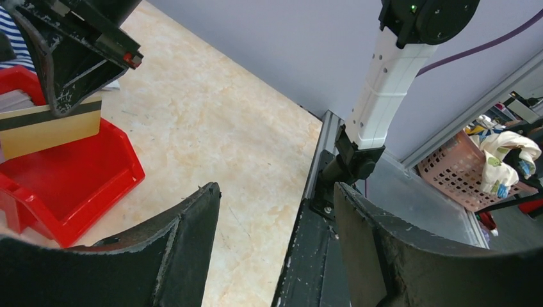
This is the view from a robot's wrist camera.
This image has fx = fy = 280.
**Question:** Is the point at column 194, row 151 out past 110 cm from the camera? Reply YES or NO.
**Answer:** NO

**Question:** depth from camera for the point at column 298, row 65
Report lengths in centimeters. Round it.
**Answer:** 78

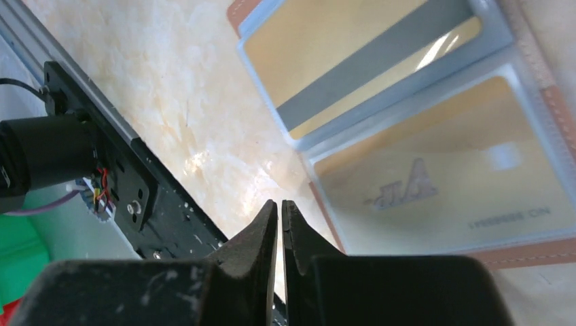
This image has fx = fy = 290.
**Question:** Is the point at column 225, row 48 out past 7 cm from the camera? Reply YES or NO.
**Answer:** YES

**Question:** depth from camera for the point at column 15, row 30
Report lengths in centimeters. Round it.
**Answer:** 35

